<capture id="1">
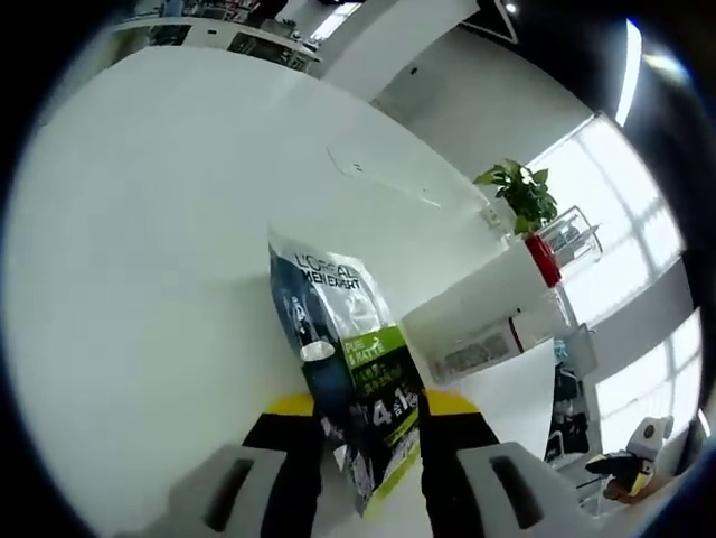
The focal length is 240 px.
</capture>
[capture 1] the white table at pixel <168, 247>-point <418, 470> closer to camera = the white table at pixel <168, 247>
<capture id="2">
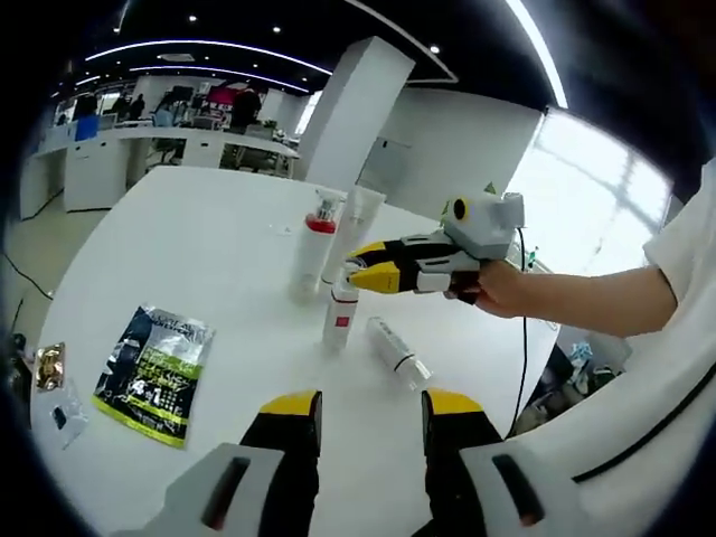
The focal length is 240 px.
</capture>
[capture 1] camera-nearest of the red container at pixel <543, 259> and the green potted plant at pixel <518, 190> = the red container
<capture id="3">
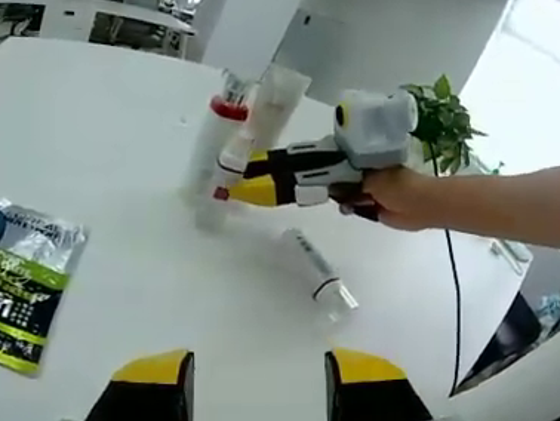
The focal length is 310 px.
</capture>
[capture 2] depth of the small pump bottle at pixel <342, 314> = 267 millimeters
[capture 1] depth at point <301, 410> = 84 millimeters
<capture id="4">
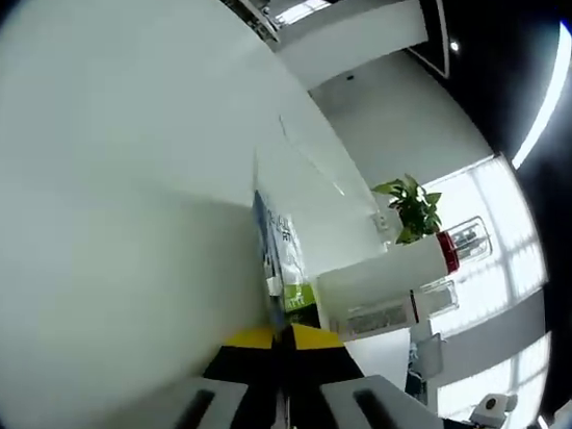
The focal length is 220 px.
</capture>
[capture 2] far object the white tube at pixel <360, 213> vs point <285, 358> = the white tube at pixel <360, 213>
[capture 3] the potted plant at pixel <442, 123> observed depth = 908 millimeters
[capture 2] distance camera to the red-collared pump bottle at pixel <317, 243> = 299 millimeters
